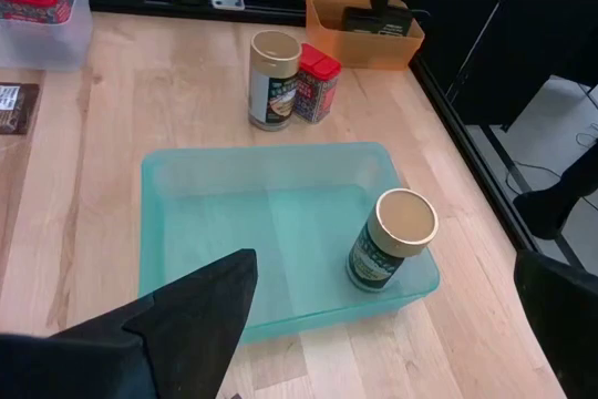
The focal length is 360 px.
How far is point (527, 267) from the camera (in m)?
0.099
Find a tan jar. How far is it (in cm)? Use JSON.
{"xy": [391, 239], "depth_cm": 29.9}
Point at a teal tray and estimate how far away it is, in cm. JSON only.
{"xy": [195, 176], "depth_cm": 37.0}
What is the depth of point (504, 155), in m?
1.933
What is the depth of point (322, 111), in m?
0.498
